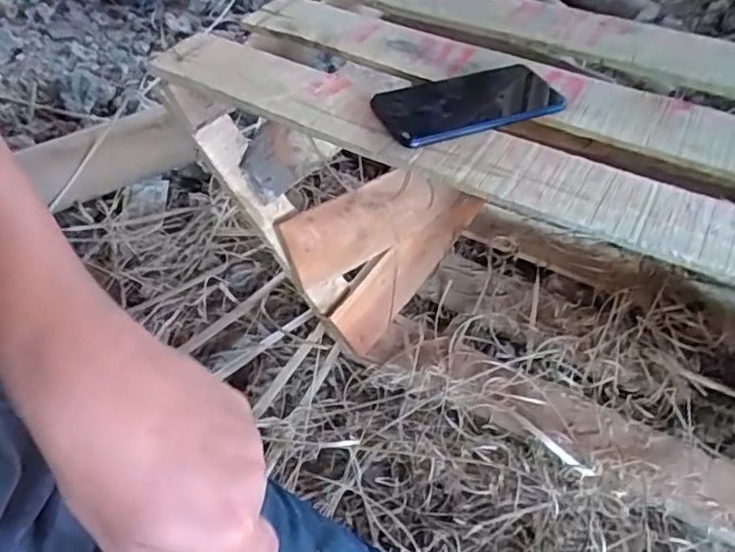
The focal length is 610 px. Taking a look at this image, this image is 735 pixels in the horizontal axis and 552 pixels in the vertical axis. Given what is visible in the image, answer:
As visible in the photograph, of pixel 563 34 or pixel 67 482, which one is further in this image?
pixel 563 34

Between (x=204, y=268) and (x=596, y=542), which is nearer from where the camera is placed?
(x=596, y=542)

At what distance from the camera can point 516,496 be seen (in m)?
0.62

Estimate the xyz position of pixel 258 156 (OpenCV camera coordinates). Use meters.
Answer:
(-0.113, -0.124, 0.625)

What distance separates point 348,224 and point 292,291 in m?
0.15

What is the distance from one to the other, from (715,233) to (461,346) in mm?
339

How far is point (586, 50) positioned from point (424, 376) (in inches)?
14.61

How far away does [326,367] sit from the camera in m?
0.71

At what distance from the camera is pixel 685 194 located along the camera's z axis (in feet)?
1.49

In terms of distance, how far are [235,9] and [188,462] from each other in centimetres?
124.5

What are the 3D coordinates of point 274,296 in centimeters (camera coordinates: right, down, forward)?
(-11.9, 2.7, 77.9)

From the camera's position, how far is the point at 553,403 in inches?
25.70

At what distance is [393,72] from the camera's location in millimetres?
570

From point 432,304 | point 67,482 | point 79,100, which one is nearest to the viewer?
point 67,482

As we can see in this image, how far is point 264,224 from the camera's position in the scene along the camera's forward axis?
625 millimetres

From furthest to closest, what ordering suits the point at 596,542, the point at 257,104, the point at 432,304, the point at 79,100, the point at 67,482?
the point at 79,100 > the point at 432,304 > the point at 596,542 > the point at 257,104 > the point at 67,482

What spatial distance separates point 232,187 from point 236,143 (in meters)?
0.04

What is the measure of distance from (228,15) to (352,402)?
0.91 metres

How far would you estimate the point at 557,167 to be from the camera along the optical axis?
0.47 m

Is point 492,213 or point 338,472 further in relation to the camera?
point 492,213

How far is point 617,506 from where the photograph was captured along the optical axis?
59.7 centimetres

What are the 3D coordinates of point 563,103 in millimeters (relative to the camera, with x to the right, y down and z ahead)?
(170, -150, 528)

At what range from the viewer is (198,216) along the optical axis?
849 millimetres
